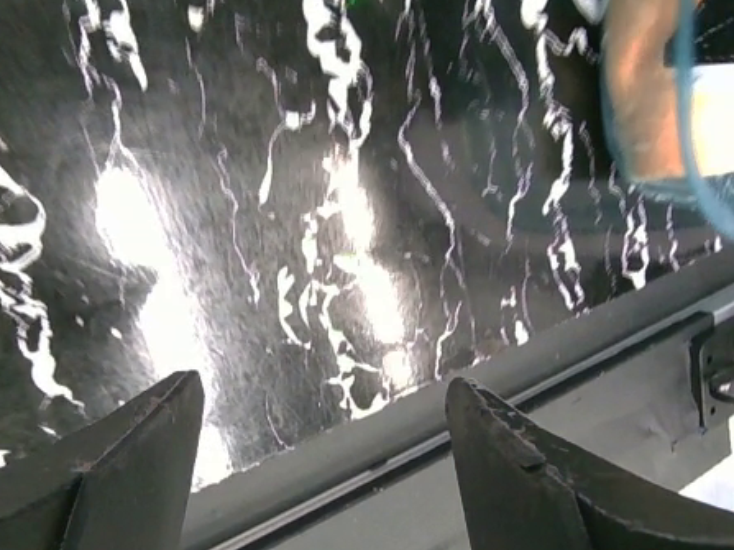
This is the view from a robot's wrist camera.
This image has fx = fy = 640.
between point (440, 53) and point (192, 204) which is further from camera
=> point (440, 53)
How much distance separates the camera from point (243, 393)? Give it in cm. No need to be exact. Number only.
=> 29
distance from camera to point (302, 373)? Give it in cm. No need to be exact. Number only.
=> 30
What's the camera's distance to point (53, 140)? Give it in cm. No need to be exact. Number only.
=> 24
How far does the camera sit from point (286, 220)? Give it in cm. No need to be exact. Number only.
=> 29
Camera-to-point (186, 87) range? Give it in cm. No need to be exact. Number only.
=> 26
